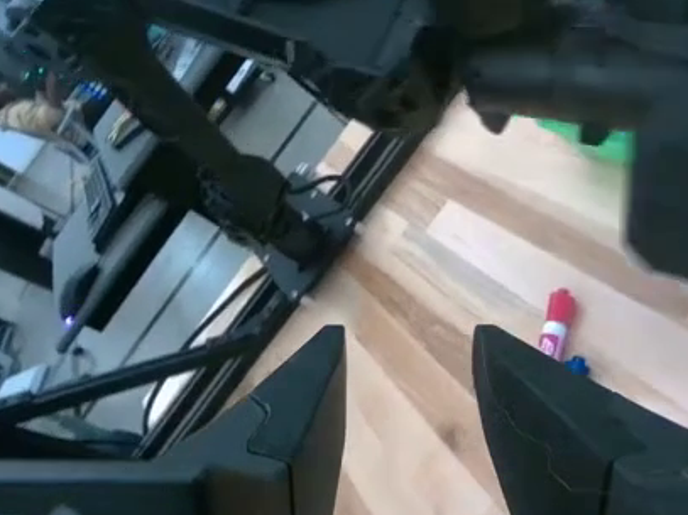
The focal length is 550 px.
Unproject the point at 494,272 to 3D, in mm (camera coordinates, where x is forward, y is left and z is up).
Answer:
(485, -134, -13)

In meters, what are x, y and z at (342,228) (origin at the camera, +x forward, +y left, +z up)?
(0.644, 0.002, 0.034)

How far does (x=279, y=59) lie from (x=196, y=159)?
0.226 metres

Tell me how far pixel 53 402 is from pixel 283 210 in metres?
0.319

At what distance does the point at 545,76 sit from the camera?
9.29 inches

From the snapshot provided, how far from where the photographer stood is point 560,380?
7.9 cm

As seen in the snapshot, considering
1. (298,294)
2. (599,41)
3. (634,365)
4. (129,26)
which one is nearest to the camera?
(599,41)

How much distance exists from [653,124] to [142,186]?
104.7 centimetres

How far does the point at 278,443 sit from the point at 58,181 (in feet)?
17.382

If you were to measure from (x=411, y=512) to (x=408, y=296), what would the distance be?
0.200 metres

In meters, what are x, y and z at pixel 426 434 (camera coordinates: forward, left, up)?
(0.456, -0.069, -0.147)

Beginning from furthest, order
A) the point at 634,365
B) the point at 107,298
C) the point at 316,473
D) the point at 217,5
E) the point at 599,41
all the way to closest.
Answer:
the point at 107,298, the point at 634,365, the point at 217,5, the point at 599,41, the point at 316,473

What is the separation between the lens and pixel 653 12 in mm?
203

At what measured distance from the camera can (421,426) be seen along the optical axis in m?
0.465

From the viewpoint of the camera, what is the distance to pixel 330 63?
286 millimetres

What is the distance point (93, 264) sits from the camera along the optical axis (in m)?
1.095

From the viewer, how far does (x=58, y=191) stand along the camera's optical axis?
15.486 ft

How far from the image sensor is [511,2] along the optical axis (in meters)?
0.217

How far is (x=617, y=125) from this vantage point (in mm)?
229

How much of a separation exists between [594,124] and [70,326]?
1.034 meters

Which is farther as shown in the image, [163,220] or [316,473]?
[163,220]

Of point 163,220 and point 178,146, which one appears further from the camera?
point 163,220

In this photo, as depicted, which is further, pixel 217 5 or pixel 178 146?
pixel 178 146
